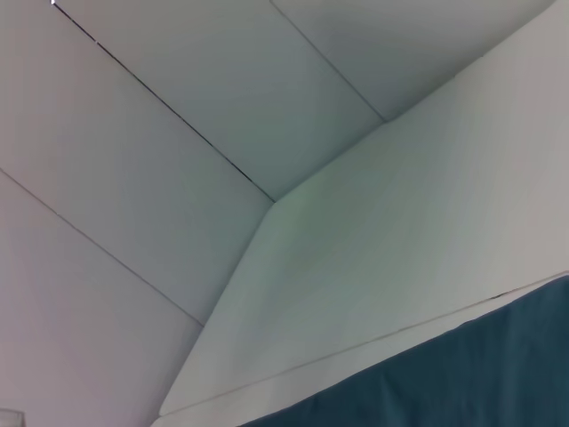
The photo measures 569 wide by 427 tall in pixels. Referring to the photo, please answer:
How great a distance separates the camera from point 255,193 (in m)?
1.270

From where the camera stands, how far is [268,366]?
2.381 ft

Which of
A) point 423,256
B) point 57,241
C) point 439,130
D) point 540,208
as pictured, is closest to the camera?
point 540,208

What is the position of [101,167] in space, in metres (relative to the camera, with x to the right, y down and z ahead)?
(-0.365, -0.094, 1.052)

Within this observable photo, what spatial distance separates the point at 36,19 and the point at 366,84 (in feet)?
2.148

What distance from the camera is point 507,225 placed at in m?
0.534

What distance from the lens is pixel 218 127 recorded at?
1.188 meters

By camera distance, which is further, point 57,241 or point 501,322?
point 57,241

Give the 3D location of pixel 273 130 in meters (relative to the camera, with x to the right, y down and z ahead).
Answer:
(-0.035, -0.184, 1.157)

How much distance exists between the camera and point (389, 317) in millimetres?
581

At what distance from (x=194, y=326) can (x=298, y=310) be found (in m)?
0.356

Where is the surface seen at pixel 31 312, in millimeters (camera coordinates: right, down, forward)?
(-424, 159, 895)

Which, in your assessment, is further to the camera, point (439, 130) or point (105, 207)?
point (105, 207)

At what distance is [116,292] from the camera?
989 millimetres

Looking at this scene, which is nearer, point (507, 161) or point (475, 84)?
point (507, 161)

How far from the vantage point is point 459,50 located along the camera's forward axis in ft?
3.052

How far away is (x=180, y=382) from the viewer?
962 mm

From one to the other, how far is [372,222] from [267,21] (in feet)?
1.482

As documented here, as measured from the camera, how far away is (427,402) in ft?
1.464

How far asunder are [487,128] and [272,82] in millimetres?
491

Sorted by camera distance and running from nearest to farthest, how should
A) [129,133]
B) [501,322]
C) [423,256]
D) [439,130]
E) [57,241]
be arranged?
1. [501,322]
2. [423,256]
3. [439,130]
4. [57,241]
5. [129,133]

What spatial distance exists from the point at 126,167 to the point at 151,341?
34.6cm

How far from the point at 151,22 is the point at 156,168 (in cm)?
28.7
